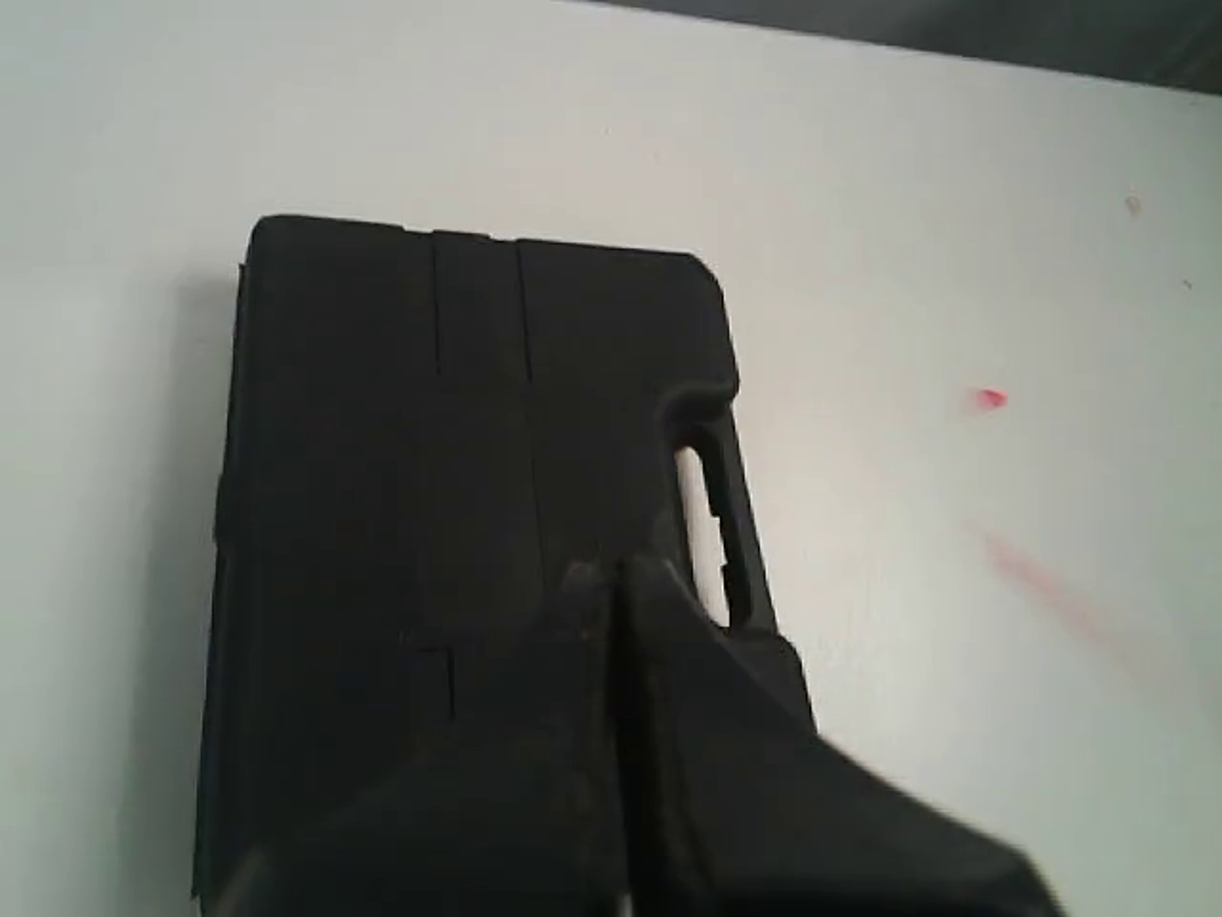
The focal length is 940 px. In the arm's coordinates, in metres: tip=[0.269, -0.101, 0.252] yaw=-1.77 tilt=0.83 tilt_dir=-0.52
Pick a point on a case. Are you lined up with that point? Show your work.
Case: at (442, 497)
Spot straight below the gripper: (373, 778)
Error right in the image ≈ 0.008 m
Error up in the image ≈ 0.092 m
Image right, in the arm's axes = (cos(yaw), sin(yaw)) = (cos(-1.77), sin(-1.77)) = (-0.198, -0.980)
Image up, in the arm's axes = (-sin(yaw), cos(yaw)) = (0.980, -0.198)
Move = error right × image right + error up × image up = 0.008 × (-0.198, -0.980) + 0.092 × (0.980, -0.198) = (0.089, -0.026) m
Target = tip + move = (0.269, -0.101) + (0.089, -0.026) = (0.358, -0.127) m
Distance to move = √(0.089² + (-0.026)²) = 0.093 m
Lined up (within 0.02 m)? 0.093 ≥ 0.02, so no
